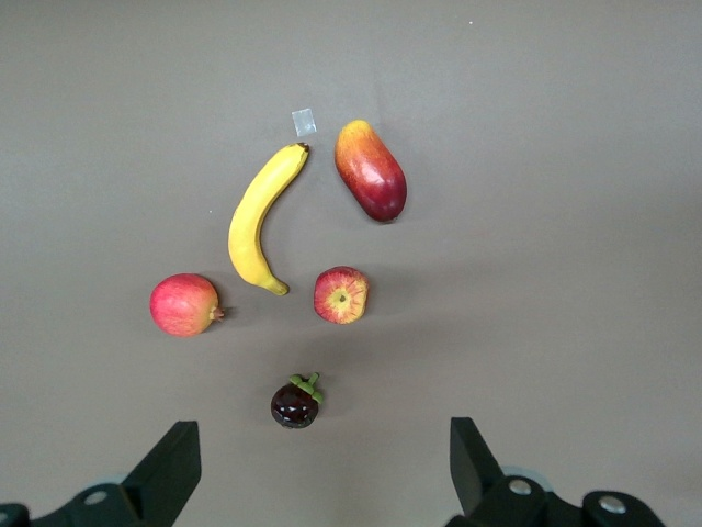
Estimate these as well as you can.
From the spot where the gripper fingertips meet, where is the banana? I want three numbers in inches, along the camera axes x right, y down, z forward.
Answer:
-2.7, -7.2, 13.1
